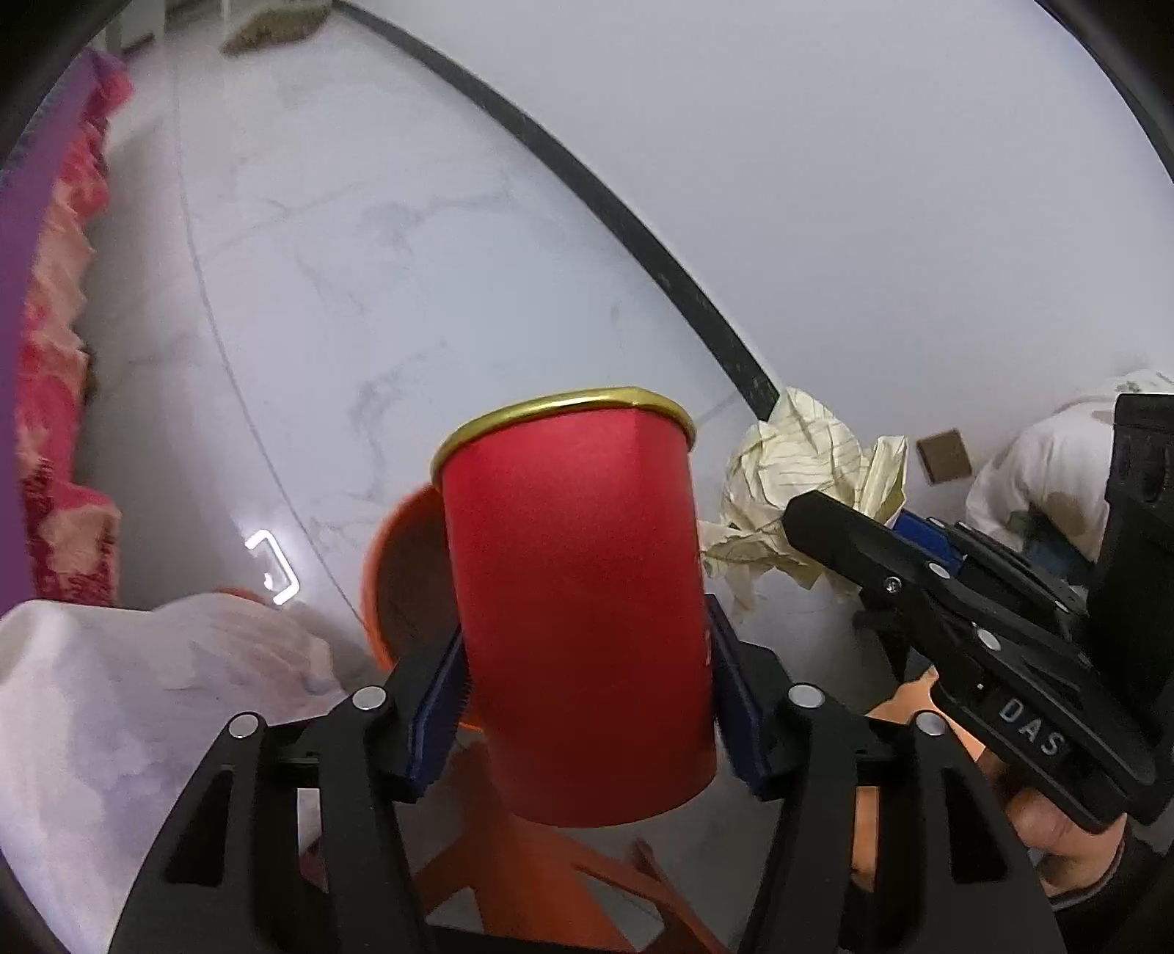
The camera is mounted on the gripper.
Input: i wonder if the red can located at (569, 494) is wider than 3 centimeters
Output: Yes
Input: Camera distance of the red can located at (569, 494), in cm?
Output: 8.5 centimeters
